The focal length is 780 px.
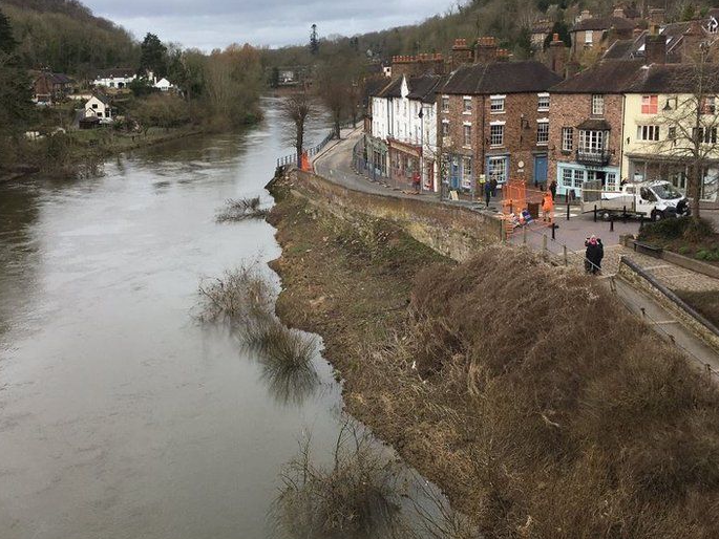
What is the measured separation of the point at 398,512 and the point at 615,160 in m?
21.9

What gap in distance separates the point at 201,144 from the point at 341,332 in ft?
191

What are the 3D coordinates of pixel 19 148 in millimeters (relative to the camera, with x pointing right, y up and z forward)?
(-25750, 9185, 57639)

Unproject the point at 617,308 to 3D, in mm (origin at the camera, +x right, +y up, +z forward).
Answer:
(4985, -760, 15269)

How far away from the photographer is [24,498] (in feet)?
46.5

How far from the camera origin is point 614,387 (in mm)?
12792

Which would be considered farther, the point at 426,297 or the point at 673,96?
the point at 673,96

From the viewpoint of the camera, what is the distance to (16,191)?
4821cm

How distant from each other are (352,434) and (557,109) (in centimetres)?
2155

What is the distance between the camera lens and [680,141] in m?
28.8

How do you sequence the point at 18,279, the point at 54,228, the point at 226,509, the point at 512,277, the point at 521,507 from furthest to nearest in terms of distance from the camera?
the point at 54,228
the point at 18,279
the point at 512,277
the point at 226,509
the point at 521,507

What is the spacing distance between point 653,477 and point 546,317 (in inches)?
195

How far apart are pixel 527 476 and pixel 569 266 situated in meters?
7.56

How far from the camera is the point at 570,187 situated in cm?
3316

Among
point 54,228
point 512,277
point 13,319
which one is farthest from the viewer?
point 54,228

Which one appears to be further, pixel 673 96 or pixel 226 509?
pixel 673 96

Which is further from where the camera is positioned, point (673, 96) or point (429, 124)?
point (429, 124)

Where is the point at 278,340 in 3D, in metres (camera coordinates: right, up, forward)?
(-2.14, -1.87, 20.43)

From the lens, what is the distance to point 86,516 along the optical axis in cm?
1366

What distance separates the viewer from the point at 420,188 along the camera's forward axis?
1484 inches

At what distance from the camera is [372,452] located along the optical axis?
48.1 ft

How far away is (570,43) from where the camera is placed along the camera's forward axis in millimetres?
72037

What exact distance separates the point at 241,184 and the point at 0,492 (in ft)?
122
